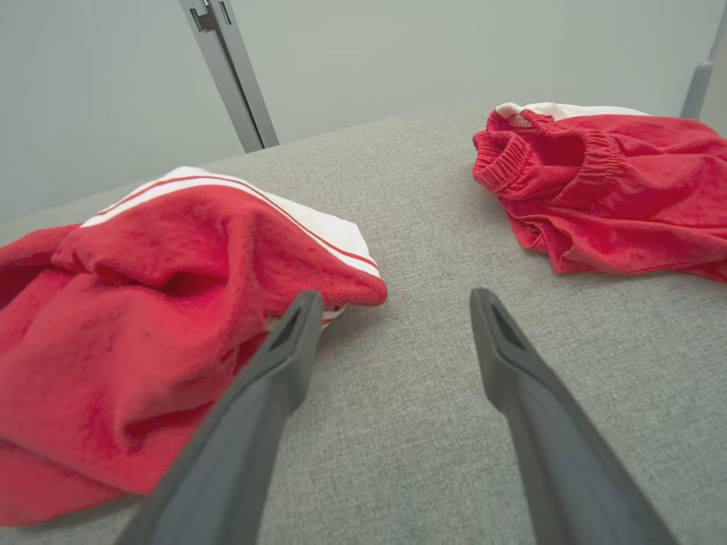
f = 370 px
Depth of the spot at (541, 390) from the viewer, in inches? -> 2.9in.
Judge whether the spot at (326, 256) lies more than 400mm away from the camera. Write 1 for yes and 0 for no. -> 0
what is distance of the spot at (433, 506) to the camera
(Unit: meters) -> 0.148m.
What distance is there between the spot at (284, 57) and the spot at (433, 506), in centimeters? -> 75.2cm.
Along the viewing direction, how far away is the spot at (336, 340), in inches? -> 8.0in.
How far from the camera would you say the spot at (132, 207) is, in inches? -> 6.3in.
